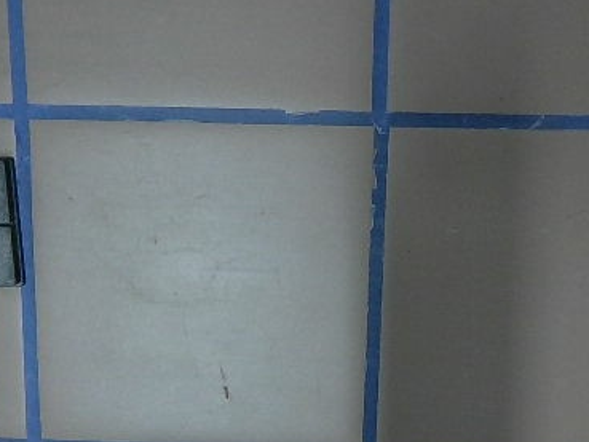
What distance is the surface at (575, 347) from the camera at?
20.0 inches

Measure the surface at (468, 423) to the surface at (27, 171), straight line.
13.8 inches

What's the spatial distance between the surface at (315, 436) and the surface at (375, 414)?
1.8 inches

Is the surface at (27, 171) less than 46 inches out from the lens?
Yes

What is the distance between the camera and the surface at (114, 382)?
20.7 inches

The surface at (468, 423) — depth?
20.5 inches

